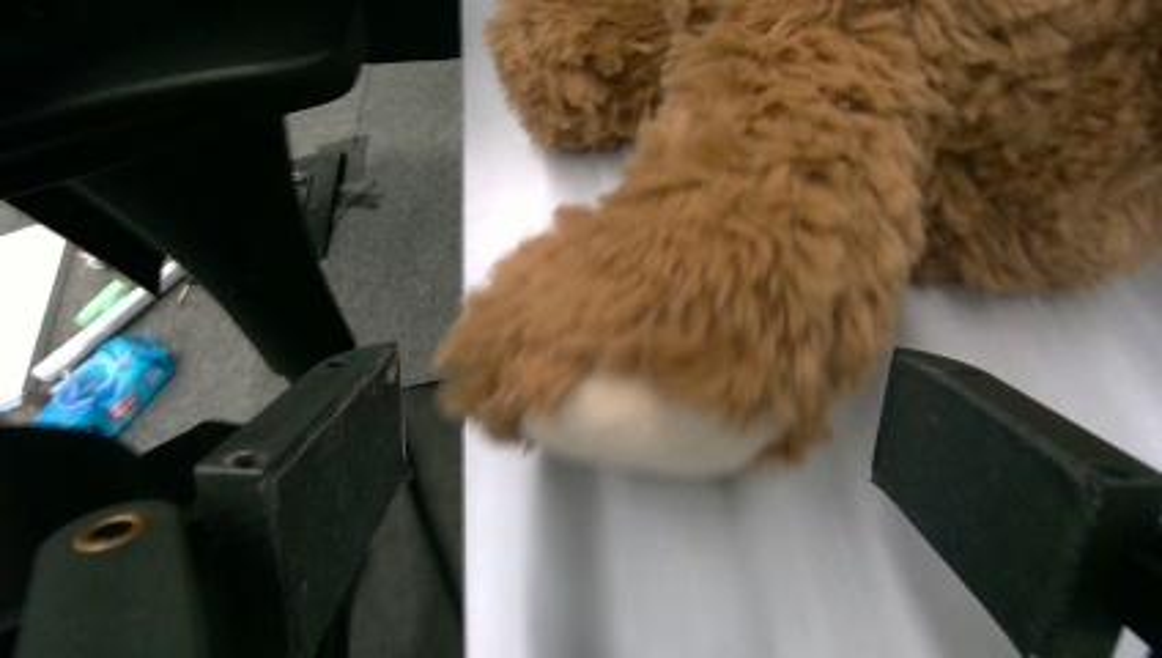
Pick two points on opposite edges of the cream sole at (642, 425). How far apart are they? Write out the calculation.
Real size ≈ 4.0 cm
Endpoints: (555, 411), (766, 446)
Size in pixels = √((766 - 555)² + (446 - 411)²) = 214 px
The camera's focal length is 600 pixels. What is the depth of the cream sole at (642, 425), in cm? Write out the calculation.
Distance = focal length × real size / size in pixels = 600 × 4.0 / 214 = 11.2 cm
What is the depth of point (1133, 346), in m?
0.14
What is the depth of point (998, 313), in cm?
15.1
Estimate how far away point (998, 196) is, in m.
0.13
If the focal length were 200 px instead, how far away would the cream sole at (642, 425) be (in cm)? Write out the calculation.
Distance = focal length × real size / size in pixels = 200 × 4.0 / 214 = 3.7 cm
